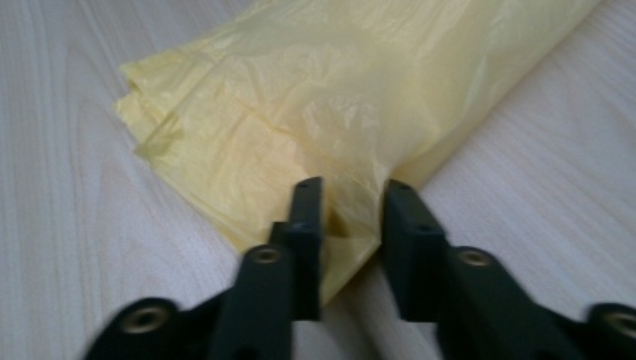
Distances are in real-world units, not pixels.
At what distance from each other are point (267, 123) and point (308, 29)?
0.062m

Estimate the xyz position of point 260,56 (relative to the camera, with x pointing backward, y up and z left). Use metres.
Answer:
(-0.137, 0.052, 0.024)

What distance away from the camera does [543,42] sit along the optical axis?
0.134 metres

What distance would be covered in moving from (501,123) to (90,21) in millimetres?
210

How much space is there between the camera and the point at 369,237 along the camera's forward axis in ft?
0.291

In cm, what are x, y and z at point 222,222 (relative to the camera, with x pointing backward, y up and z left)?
(-9.6, -1.3, 2.8)

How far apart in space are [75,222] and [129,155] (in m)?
0.032

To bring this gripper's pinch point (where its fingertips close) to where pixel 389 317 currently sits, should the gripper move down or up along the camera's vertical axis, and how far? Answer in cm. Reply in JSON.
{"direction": "down", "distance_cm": 3.7}

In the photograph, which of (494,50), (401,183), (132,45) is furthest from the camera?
(132,45)

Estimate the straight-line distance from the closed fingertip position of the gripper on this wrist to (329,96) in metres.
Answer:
0.037

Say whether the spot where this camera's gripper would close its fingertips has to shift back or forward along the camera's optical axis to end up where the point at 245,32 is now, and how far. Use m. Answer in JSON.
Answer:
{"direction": "forward", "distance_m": 0.041}

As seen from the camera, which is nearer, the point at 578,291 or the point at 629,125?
the point at 578,291

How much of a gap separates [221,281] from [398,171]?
68 mm

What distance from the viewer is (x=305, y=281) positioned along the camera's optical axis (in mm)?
72

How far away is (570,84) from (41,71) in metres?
0.245

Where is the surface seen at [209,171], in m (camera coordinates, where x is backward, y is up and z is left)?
(-0.103, 0.003, 0.034)

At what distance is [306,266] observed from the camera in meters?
0.071

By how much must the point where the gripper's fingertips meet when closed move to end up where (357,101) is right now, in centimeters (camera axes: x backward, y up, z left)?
(-0.2, 3.4, -0.5)

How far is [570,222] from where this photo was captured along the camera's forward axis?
4.43 inches

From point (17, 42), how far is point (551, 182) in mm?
258

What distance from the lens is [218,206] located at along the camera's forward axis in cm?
9.6

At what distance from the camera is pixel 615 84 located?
13.7cm

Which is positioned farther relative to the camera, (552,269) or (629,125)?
(629,125)

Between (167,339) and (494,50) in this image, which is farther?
(494,50)

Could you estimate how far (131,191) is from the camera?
0.127 metres

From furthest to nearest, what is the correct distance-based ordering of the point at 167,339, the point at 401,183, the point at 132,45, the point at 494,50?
the point at 132,45, the point at 494,50, the point at 401,183, the point at 167,339

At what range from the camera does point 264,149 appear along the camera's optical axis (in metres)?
0.108
